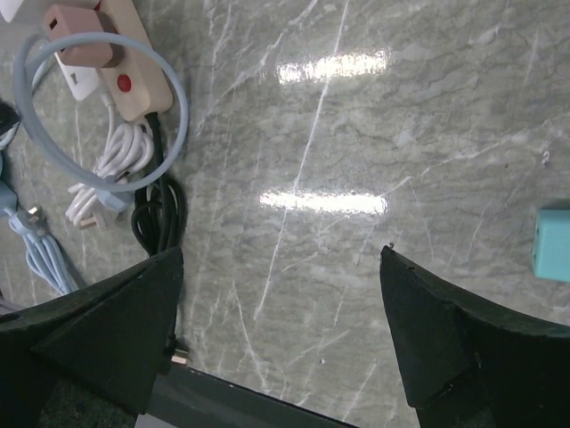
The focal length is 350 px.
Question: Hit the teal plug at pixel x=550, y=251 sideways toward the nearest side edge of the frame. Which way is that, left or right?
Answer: Right

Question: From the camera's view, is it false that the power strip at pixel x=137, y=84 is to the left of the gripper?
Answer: No

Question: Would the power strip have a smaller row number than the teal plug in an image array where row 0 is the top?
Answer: Yes

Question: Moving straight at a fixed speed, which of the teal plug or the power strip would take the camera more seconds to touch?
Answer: The power strip

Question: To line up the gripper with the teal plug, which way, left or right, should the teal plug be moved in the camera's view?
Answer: Left

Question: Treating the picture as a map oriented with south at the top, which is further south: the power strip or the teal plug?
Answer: The power strip

